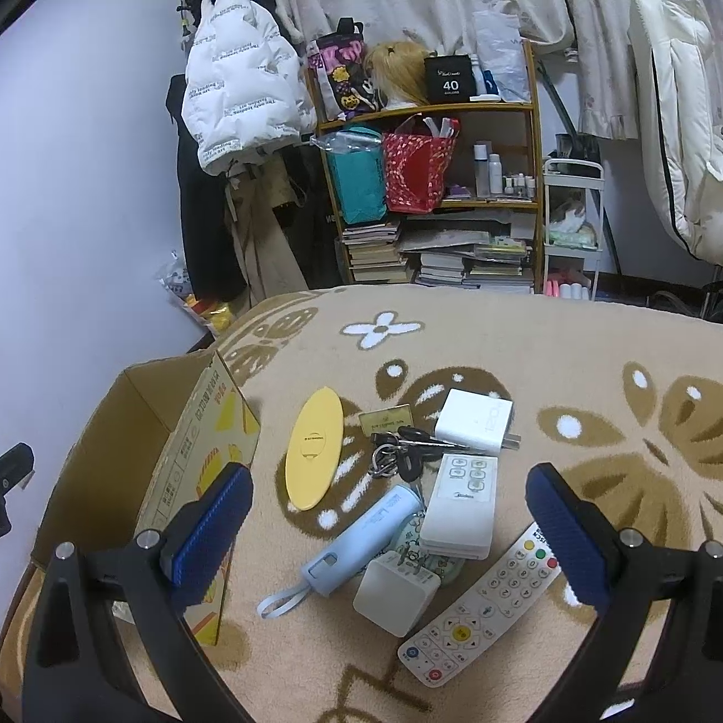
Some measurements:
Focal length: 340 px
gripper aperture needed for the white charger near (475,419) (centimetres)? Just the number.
6.4

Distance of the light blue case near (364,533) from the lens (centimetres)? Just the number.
23.4

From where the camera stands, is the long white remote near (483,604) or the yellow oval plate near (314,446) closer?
long white remote

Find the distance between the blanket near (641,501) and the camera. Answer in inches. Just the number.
8.7

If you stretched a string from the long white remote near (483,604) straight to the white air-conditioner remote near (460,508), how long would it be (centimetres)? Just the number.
7.3

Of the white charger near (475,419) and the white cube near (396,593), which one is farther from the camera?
white charger

